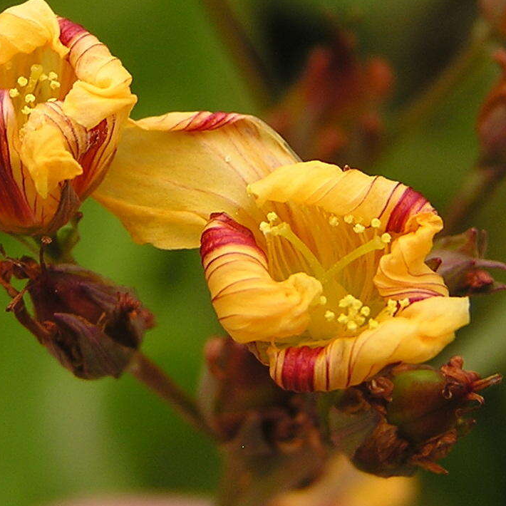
In camera coordinates, the dried seed pod at x=77, y=315 has a depth of 137 millimeters.
The camera is separated from pixel x=251, y=292 by 129 millimeters.
Looking through the camera, the yellow flower at x=288, y=246 is about 139 millimeters away.
Pixel x=21, y=52 appears at a camera distance of 137 millimeters.
From where the picture was taken, pixel x=31, y=188 is about 133 millimeters away.
Pixel x=50, y=155 lies at roughly 130 millimeters from the camera.
The estimated distance from the dried seed pod at x=77, y=315 to the yellow flower at x=288, y=246 is 14 millimeters.
